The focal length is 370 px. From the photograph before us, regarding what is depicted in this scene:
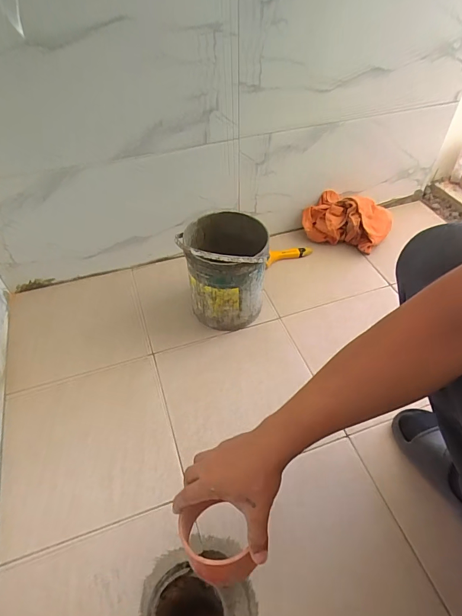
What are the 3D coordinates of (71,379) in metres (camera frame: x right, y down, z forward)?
(-0.320, 0.145, 0.740)

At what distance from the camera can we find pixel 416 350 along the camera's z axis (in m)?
0.35

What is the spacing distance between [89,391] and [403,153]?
999mm

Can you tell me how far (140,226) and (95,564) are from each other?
2.242ft

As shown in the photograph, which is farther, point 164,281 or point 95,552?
point 164,281

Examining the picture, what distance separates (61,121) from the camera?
655 mm

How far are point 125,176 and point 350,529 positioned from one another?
31.09 inches

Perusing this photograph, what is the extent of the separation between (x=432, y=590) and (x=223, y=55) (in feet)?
3.17

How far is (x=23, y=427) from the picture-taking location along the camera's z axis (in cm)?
67.6

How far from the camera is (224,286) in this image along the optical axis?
73.8 cm

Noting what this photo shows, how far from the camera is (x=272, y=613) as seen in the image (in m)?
0.52

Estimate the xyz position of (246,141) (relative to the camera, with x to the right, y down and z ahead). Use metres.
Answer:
(0.035, -0.384, 0.850)

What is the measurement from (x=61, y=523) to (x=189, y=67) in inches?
32.05

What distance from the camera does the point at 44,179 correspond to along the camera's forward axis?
0.73 metres

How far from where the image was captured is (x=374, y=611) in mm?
529

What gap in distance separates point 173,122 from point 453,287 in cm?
61.9

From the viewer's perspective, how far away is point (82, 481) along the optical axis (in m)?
0.62

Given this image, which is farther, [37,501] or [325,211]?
[325,211]

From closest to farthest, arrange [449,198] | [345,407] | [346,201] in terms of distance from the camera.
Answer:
[345,407], [346,201], [449,198]

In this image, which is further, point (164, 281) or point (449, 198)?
point (449, 198)

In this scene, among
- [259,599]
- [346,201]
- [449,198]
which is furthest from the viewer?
[449,198]

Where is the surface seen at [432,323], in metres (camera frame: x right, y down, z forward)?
(0.188, 0.014, 0.343)

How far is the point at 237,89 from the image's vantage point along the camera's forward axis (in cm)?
75.4
